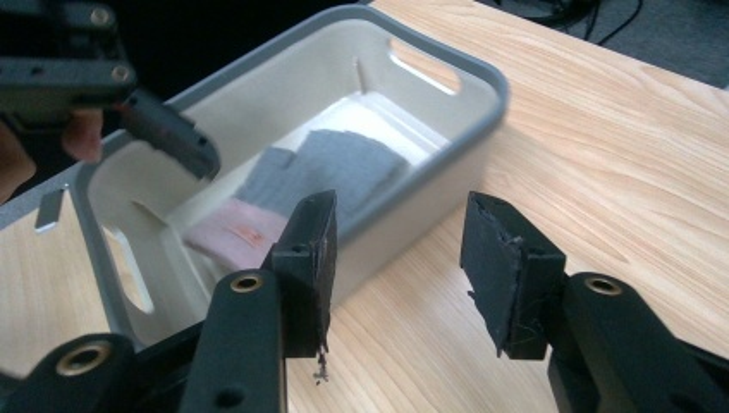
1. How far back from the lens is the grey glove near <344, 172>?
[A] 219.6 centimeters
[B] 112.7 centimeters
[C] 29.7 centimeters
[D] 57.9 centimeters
[C]
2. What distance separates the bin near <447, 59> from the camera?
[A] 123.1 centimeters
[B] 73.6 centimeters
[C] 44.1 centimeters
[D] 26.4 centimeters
[D]
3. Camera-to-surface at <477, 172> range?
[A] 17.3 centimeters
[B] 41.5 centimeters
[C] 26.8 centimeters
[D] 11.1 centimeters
[C]
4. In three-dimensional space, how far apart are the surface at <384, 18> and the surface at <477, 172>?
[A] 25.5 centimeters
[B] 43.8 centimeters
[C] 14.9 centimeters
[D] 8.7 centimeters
[C]
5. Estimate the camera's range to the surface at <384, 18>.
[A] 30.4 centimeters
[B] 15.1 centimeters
[A]
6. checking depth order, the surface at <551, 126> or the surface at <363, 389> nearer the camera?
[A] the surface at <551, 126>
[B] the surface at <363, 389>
[B]
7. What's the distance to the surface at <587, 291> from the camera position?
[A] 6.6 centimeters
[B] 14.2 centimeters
[A]
